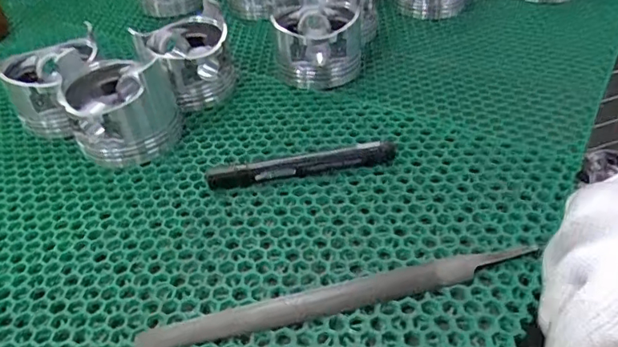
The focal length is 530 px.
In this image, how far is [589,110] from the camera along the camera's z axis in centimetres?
44.6

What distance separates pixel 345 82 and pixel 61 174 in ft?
0.869

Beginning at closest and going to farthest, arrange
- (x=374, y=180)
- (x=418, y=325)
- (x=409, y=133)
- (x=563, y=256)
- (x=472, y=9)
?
(x=563, y=256) < (x=418, y=325) < (x=374, y=180) < (x=409, y=133) < (x=472, y=9)

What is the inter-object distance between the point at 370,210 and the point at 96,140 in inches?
8.86

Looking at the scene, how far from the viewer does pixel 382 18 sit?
0.609 metres

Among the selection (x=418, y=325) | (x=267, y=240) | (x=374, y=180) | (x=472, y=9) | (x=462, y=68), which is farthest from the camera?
(x=472, y=9)

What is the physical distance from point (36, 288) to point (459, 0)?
50.8 cm

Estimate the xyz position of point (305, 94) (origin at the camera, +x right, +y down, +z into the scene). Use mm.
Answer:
(-3, -74, 496)

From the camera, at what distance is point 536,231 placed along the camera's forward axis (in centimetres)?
34.4

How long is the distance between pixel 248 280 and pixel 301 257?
3.7cm

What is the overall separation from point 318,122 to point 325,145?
33 millimetres

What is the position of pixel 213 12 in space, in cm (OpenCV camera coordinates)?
(-8.8, -14.9, 48.9)

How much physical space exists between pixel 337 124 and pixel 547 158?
169 millimetres

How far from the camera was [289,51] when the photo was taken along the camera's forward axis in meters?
0.487

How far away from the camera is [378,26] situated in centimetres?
59.5

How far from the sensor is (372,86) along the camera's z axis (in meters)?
0.504

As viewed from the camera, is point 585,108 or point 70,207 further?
point 585,108

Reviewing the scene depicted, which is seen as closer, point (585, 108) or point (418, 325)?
point (418, 325)

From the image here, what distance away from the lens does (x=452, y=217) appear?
0.359m

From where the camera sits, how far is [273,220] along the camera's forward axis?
0.372 m

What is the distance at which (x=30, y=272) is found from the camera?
35.6 centimetres

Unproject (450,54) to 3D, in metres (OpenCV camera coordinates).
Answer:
(0.146, -0.124, 0.544)

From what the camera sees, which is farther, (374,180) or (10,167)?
(10,167)
